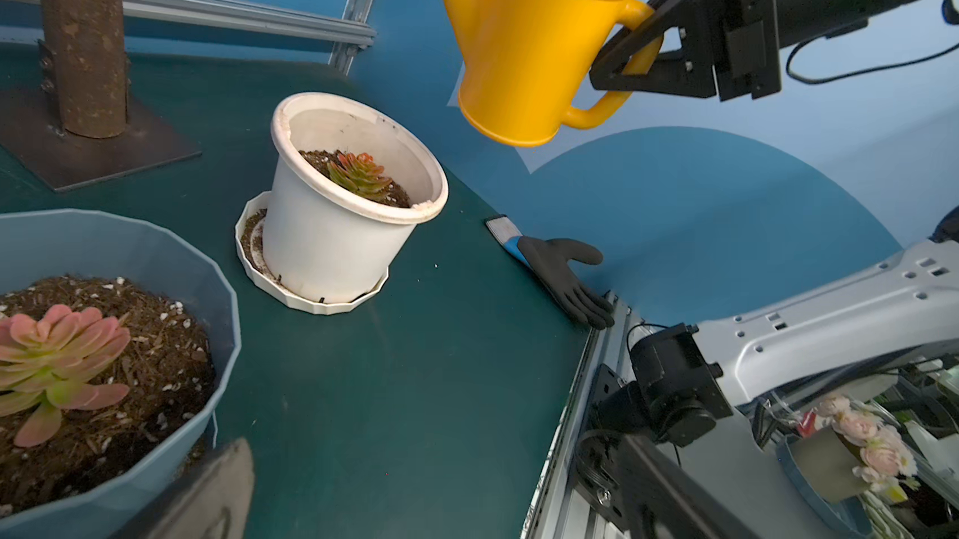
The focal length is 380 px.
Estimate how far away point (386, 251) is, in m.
0.347
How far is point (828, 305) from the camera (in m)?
0.314
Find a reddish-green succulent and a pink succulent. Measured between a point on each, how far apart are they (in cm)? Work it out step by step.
Reddish-green succulent: pixel (358, 170), depth ≈ 34.8 cm
Pink succulent: pixel (37, 355), depth ≈ 16.4 cm
Offset across the image ≈ 14.4 cm
Depth offset = 34.8 - 16.4 = 18.4 cm
Total distance = √(offset across the image² + depth offset²) = √(14.4² + 18.4²) = 23.4 cm
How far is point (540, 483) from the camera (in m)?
0.368
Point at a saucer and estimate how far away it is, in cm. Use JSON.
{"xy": [324, 309], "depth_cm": 36.3}
